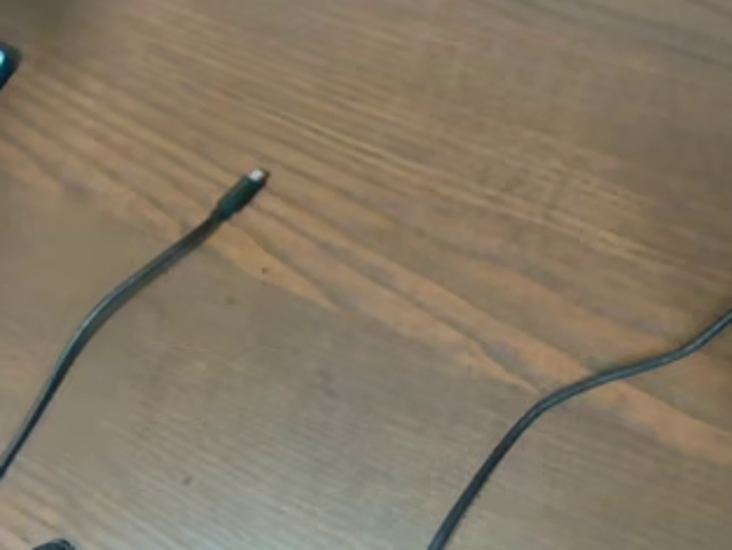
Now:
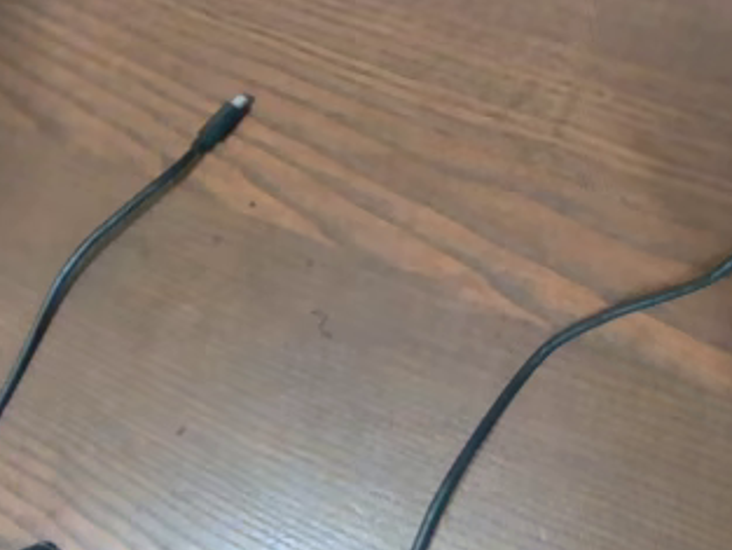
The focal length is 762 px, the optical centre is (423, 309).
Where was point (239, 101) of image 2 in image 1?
[256, 175]
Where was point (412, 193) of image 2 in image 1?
[413, 265]
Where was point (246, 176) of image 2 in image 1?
[259, 244]
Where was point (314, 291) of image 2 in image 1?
[319, 352]
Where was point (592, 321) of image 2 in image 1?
[577, 388]
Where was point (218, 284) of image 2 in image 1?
[229, 343]
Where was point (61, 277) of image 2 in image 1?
[79, 331]
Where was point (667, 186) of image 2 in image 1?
[645, 267]
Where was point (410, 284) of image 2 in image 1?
[409, 348]
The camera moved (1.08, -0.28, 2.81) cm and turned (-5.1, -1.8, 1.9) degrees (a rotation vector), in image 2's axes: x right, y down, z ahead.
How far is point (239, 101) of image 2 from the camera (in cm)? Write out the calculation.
Same point in image 1: (256, 175)
Lens distortion: small
Corrected for the turn = (256, 175) rotated by (5.1, 1.8, -1.9) degrees = (272, 110)
Disparity in x = 272 - 239 = 33 px
Pixels from centre = 272 - 423 = -151 px
Depth = (focal length * move right - pixels from centre * move ahead) / disparity = (762 * 1.08 - (-151) * 2.81) / 33 = (822.96 - (-424.31)) / 33 = 1247.27 / 33 = 37.8 cm
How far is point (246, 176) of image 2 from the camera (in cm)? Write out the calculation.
Same point in image 1: (259, 244)
Lens distortion: small
Corrected for the turn = (259, 244) rotated by (5.1, 1.8, -1.9) degrees = (279, 181)
Disparity in x = 279 - 246 = 33 px
Pixels from centre = 279 - 423 = -144 px
Depth = (focal length * move right - pixels from centre * move ahead) / disparity = (762 * 1.08 - (-144) * 2.81) / 33 = (822.96 - (-404.64)) / 33 = 1227.6 / 33 = 37.2 cm
